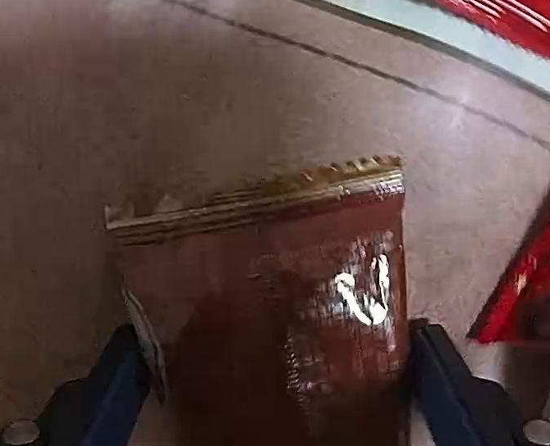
[request] How far does the camera sit from the point at (x=474, y=199)? Report lengths in cm. Just the number.
[reply] 11.5
[request] How far does the camera sit from the point at (x=393, y=402)? Report lengths in cm. Just the number.
[reply] 10.2
[request] How far does the camera sit from the point at (x=190, y=264)? Report lengths in cm. Just the number.
[reply] 9.7
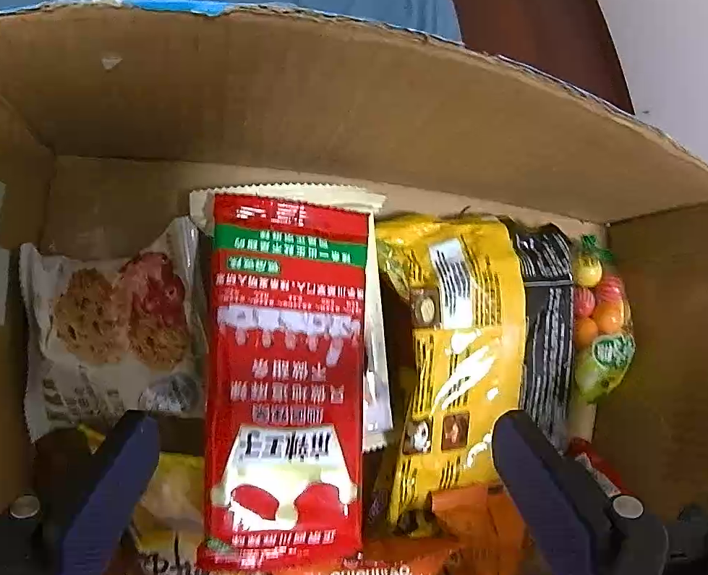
[request] How far does the camera sit from the point at (x=471, y=506)? Report lengths in cm. Just the number.
[reply] 17.6
[request] How far does the camera sit from the point at (x=622, y=324)? Report lengths in cm. Just the number.
[reply] 20.2
[request] How far does the camera sit from the point at (x=137, y=312)? Report lengths in cm. Just the number.
[reply] 14.2
